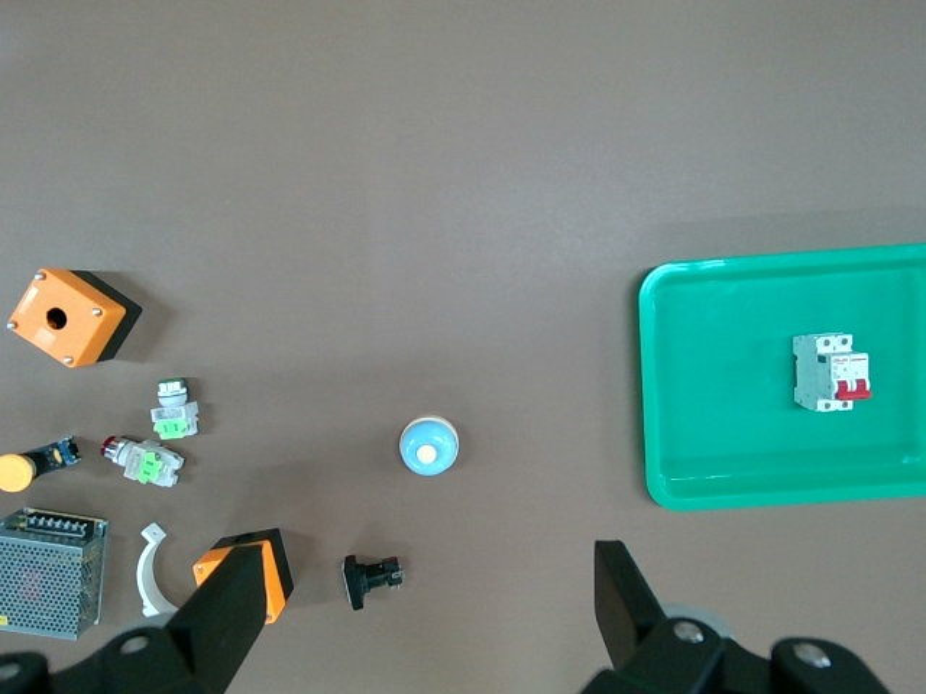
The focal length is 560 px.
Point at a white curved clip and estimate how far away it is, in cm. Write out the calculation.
Location: (155, 603)
Edges: (146, 526), (159, 613)
Apparent size = √((159 - 146)² + (613 - 526)²) = 88 px
Physical size ≈ 10.2 cm
Depth = focal length · physical size / apparent size = 560 · 10.2 / 88 = 64.9 cm
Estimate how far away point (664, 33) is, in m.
0.569
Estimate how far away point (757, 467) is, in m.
0.614
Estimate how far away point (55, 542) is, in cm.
60.3
